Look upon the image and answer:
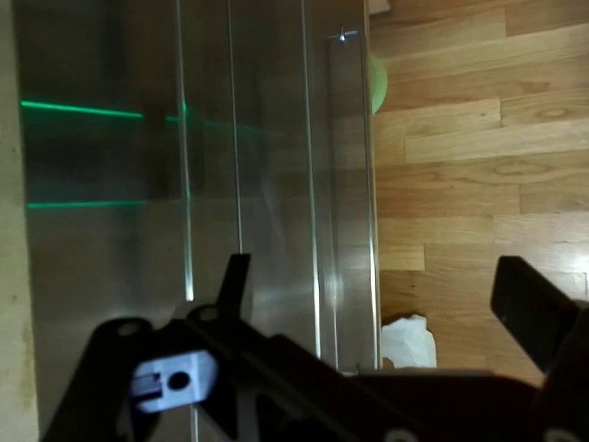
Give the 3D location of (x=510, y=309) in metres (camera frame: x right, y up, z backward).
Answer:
(0.071, -0.029, -0.149)

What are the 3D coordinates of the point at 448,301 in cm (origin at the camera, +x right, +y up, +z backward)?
(32.8, -17.0, -96.4)

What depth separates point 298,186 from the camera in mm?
438

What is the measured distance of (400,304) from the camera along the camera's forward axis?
1003mm

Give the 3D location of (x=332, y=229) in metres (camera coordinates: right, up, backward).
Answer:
(0.050, -0.012, -0.595)

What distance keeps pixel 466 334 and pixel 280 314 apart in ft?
2.24

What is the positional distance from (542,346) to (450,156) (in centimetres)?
87.4

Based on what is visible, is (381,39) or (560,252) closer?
(560,252)

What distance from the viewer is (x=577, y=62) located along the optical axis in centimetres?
85.8

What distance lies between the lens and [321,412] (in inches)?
2.98

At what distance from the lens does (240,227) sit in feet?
1.16

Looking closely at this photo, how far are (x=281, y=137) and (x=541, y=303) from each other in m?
0.31

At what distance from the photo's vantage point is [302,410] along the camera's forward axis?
79 millimetres

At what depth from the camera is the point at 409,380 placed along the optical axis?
0.311 feet

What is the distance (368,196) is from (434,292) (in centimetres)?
41.0

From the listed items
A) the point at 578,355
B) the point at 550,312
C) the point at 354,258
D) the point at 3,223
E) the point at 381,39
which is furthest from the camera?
the point at 381,39

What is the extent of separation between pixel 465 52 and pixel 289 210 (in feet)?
2.31

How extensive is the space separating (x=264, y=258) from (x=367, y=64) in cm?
40.0

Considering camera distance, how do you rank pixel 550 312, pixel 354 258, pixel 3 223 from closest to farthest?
pixel 550 312 → pixel 3 223 → pixel 354 258

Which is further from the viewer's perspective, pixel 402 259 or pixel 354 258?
pixel 402 259

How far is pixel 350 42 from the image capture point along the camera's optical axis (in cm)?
64.9

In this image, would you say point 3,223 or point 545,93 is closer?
point 3,223

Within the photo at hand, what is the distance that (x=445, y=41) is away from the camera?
944 mm
